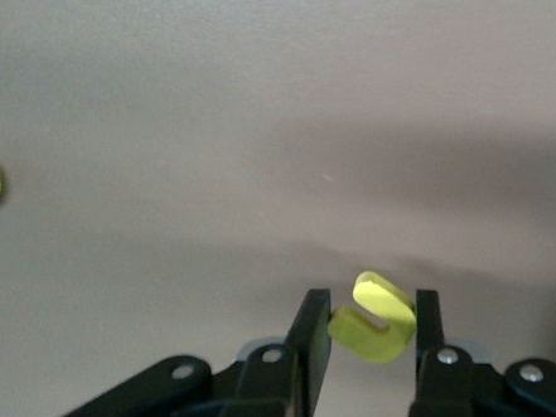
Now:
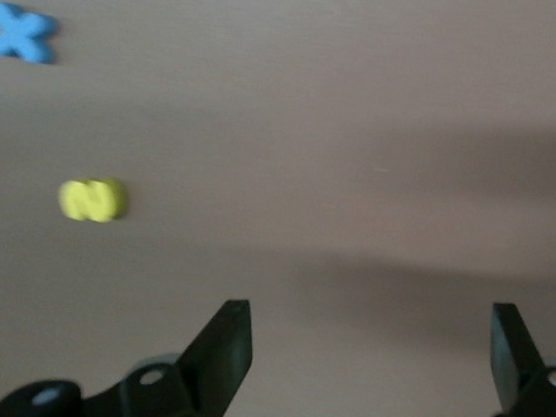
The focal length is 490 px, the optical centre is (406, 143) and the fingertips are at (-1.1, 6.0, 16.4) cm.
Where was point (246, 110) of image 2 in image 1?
[167, 90]
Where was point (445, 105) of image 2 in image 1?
[408, 108]
